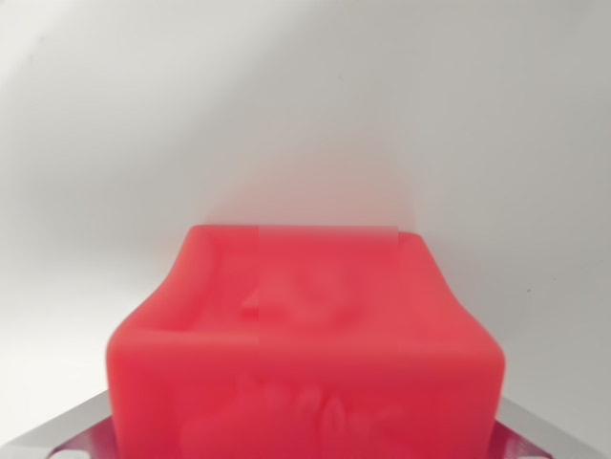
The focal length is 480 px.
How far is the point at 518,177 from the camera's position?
0.112 m

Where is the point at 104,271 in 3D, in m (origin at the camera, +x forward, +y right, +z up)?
(0.118, -0.050, -0.010)

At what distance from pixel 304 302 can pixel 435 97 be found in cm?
5.7

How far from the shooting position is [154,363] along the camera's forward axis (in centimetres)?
6.8

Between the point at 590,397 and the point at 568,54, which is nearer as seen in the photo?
the point at 568,54

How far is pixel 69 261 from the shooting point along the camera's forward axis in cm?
11.7

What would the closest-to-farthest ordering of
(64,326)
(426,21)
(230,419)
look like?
(230,419)
(426,21)
(64,326)

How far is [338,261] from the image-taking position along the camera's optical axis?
3.68 inches

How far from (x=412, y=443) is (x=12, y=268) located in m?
0.101

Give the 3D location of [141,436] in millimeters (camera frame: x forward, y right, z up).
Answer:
(72, -25, -30)

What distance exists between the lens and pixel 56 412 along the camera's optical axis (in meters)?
0.130

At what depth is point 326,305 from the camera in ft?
0.260

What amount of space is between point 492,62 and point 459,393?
0.071 m

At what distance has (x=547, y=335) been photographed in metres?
0.124

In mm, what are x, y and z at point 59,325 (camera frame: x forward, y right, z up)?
(122, -63, -24)

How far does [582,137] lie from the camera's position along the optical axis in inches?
4.29

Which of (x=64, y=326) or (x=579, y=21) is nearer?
(x=579, y=21)

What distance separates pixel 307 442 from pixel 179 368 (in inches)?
0.85

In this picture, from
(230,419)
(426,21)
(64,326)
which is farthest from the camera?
(64,326)

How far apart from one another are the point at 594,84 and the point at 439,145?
0.115 feet

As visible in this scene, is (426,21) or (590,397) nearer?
(426,21)

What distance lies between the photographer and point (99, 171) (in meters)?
0.111

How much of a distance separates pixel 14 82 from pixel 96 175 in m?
0.025
